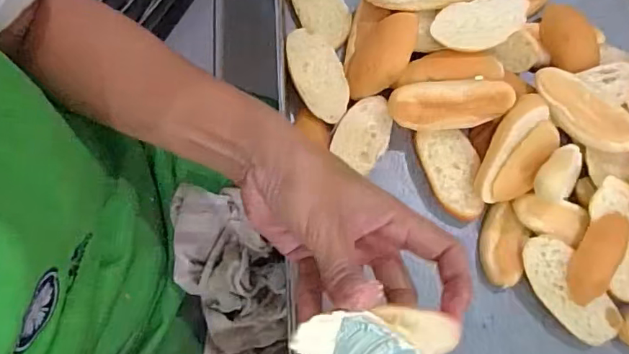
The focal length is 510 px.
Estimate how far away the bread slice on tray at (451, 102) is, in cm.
41.2
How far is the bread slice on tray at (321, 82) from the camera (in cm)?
43.4
